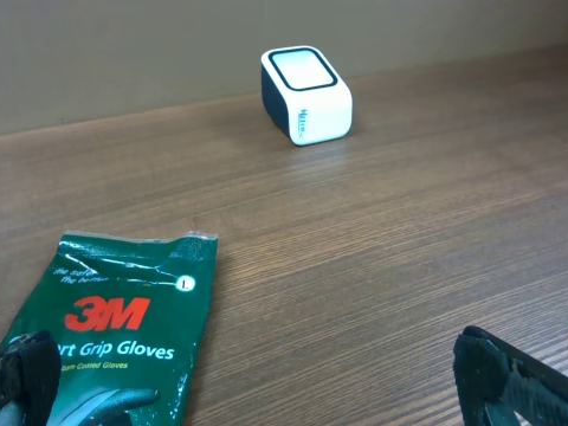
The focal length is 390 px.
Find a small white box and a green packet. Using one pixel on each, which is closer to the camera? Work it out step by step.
Small white box: at (307, 95), depth ≈ 46.1 cm
Green packet: at (120, 297), depth ≈ 28.0 cm
Compare the depths: 28.0 < 46.1
Closer: green packet
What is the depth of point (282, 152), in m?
0.48
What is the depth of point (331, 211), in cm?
38.1
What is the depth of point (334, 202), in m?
0.39
